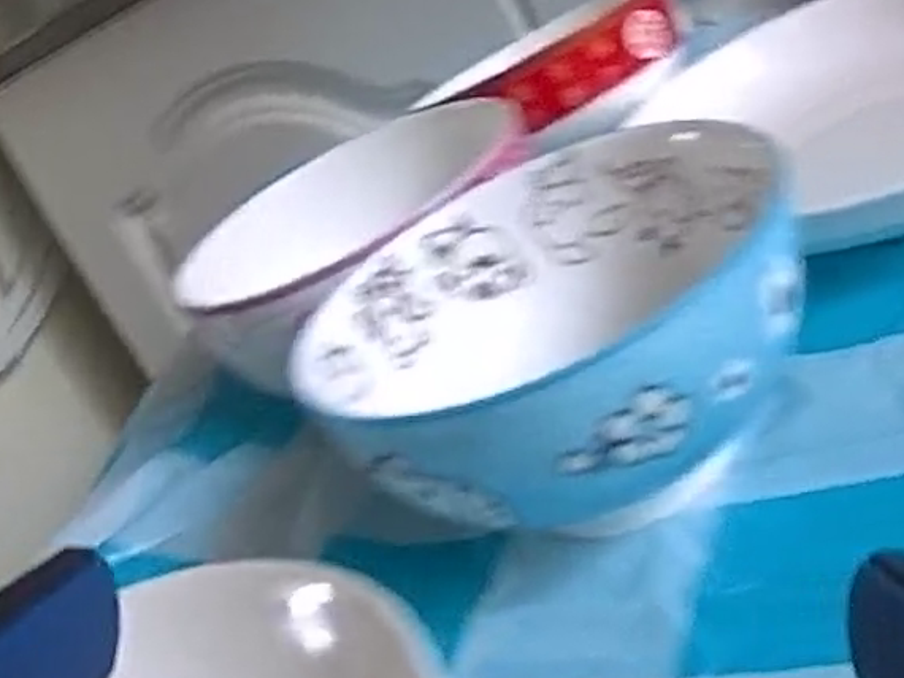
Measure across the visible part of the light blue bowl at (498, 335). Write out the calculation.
Physical size ≈ 9.7 cm
Edges: (345, 451), (797, 245)
Size in the image = √((797 - 345)² + (451 - 245)²) = 497 px
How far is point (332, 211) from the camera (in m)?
0.406
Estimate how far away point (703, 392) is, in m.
0.215
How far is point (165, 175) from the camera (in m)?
0.692
